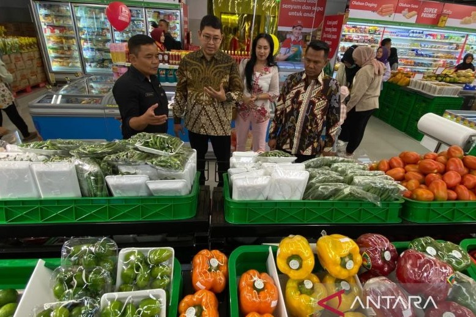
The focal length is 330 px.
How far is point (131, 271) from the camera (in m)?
0.708
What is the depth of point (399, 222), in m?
0.909
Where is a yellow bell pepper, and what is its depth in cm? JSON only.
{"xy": [339, 255], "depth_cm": 69.7}
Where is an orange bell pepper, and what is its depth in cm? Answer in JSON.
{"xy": [210, 270], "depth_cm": 74.4}
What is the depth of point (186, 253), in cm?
92.1
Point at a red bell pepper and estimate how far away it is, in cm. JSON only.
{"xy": [424, 275], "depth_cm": 67.3}
